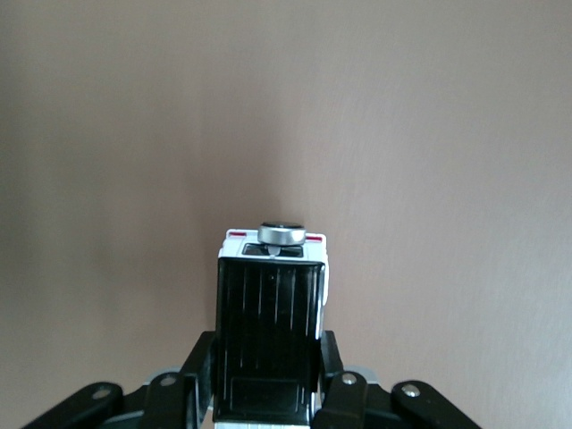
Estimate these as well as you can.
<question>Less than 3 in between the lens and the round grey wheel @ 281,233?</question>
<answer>no</answer>
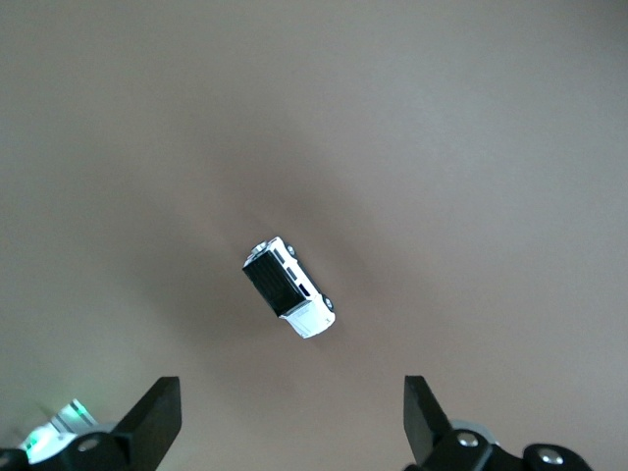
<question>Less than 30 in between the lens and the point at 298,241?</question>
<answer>yes</answer>
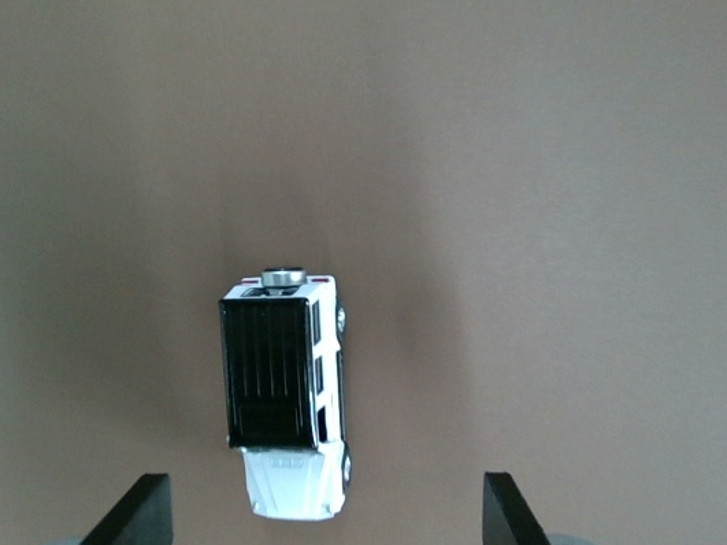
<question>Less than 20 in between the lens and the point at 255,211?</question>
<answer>yes</answer>
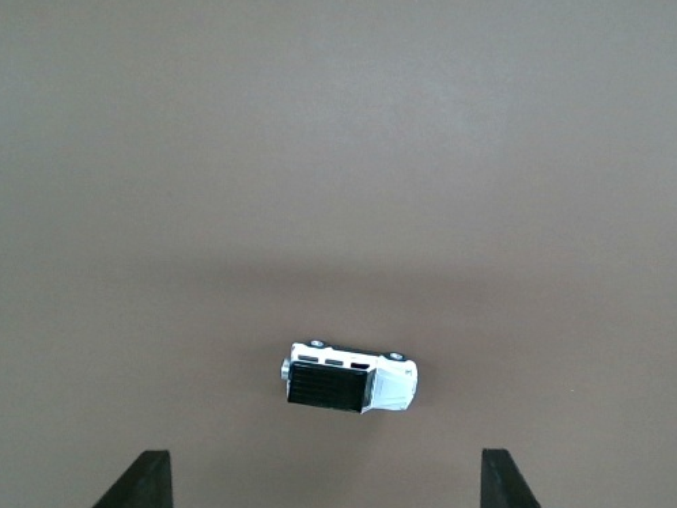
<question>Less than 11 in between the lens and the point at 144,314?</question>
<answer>no</answer>
